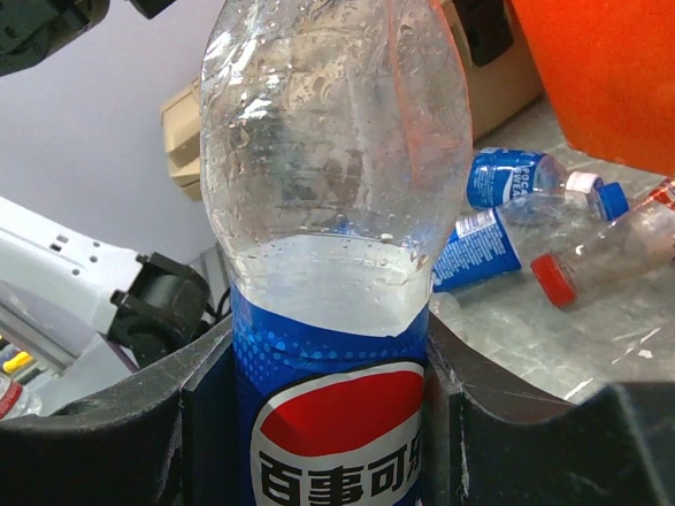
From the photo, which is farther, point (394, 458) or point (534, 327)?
point (534, 327)

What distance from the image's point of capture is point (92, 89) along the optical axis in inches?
25.18

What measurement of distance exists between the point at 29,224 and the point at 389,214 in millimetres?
423

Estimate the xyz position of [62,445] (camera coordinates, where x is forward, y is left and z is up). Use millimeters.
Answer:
(48, 26, -18)

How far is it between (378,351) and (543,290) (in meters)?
0.347

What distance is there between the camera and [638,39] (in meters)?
0.351

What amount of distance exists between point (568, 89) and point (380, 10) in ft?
1.405

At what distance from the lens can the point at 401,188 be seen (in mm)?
96

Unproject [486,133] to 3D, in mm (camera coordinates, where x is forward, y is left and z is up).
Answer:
(608, -185, 147)

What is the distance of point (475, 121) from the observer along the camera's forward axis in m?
0.583

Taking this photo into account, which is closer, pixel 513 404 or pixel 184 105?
pixel 513 404

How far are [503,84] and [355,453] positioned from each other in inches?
21.85

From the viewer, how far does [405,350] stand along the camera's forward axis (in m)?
0.099

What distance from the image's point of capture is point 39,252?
41.5cm

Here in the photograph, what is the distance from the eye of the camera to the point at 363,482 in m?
0.099

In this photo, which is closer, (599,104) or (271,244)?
(271,244)

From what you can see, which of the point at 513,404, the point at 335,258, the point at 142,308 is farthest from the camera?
the point at 142,308

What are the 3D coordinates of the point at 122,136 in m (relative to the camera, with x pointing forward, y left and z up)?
(0.674, 0.286, 0.156)

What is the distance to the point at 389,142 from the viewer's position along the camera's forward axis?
9.3 cm

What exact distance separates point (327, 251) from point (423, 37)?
4.5cm

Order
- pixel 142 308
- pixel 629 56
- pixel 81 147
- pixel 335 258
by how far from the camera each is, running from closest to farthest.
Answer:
pixel 335 258 → pixel 629 56 → pixel 142 308 → pixel 81 147

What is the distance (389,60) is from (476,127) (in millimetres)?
534

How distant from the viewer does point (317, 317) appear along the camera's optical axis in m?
0.093
